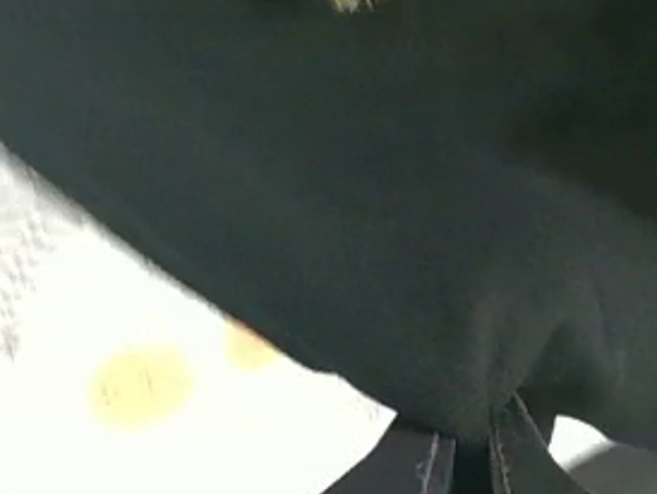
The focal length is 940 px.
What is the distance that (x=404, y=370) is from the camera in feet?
0.465

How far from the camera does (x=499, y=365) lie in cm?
14.2

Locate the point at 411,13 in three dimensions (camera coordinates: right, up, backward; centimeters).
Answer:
(2.5, 7.0, -28.4)

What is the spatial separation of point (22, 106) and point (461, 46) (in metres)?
0.123

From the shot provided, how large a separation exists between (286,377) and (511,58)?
0.130m

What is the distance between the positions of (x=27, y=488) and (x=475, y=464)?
20.6cm

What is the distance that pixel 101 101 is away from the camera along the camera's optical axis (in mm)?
246

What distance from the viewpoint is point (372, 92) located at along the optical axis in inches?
10.75

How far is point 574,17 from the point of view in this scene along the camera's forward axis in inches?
11.31

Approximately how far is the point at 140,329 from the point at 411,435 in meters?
0.190

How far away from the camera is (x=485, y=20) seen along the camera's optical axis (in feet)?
0.938

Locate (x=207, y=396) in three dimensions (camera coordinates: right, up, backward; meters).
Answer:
(-0.038, -0.049, -0.311)

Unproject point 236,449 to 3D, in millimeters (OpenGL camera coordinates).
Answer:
(-30, -69, -323)

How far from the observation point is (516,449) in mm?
107

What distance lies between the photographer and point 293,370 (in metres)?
0.327

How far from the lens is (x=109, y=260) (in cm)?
28.1
